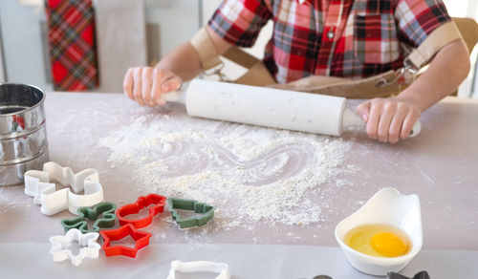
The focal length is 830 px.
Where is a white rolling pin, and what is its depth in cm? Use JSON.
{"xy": [269, 108], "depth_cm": 117.7}
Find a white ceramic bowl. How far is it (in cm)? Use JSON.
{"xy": [386, 215], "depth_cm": 91.0}
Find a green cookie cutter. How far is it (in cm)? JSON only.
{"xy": [94, 217], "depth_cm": 95.1}
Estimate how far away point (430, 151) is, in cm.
112.3
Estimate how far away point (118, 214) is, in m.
0.947
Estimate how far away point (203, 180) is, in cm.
103.7
